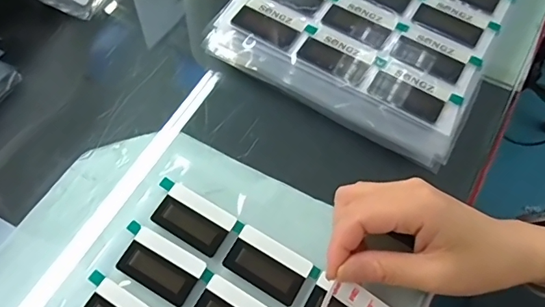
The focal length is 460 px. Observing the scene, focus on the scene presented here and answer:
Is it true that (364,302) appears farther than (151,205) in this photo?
No

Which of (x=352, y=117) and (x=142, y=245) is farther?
(x=352, y=117)

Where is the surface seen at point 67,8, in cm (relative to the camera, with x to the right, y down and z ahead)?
(-18.6, -13.1, 40.4)

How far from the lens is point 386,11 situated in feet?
1.26

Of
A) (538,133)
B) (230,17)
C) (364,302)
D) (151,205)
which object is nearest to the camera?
(364,302)

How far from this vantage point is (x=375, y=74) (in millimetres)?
356

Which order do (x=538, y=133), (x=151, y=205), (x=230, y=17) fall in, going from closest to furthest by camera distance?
1. (x=151, y=205)
2. (x=230, y=17)
3. (x=538, y=133)

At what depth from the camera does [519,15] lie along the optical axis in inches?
16.14

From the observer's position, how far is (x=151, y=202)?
0.33m

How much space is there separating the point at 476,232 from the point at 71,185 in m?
0.28

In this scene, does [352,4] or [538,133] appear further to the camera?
[538,133]

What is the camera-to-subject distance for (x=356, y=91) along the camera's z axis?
0.35 metres

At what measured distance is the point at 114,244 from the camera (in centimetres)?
32.0

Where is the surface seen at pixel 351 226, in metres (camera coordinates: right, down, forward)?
(0.046, 0.044, 0.280)

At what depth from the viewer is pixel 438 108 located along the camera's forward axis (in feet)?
1.14

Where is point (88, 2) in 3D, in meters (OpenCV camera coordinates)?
(-0.172, -0.140, 0.415)

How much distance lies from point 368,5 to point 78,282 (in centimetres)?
31.0

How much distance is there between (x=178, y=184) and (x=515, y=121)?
49.56 inches

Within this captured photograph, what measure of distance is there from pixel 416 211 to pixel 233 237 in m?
0.12

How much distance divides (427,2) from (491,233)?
204mm

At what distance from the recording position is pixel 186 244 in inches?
12.62

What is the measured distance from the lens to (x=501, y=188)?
124.4cm

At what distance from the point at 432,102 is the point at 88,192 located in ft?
0.88
